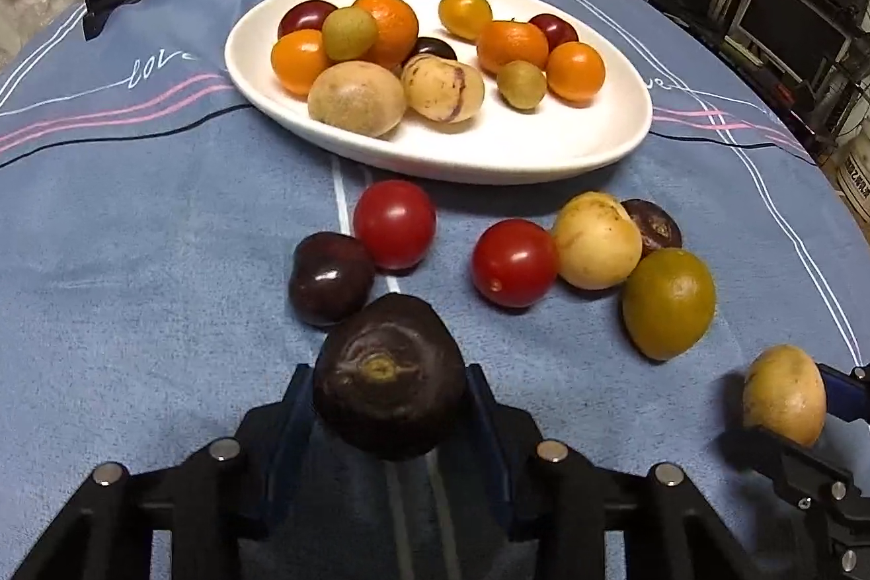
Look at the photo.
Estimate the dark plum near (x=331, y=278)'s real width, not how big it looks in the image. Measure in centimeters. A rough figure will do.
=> ~3 centimeters
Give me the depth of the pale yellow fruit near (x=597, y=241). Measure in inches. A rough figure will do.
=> ~5 inches
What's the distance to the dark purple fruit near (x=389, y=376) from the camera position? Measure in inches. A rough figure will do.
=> ~4 inches
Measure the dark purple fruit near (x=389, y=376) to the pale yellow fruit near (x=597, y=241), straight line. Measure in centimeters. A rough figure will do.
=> ~9 centimeters
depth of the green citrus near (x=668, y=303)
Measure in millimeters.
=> ~116 millimeters
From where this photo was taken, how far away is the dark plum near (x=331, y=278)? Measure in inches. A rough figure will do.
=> ~5 inches
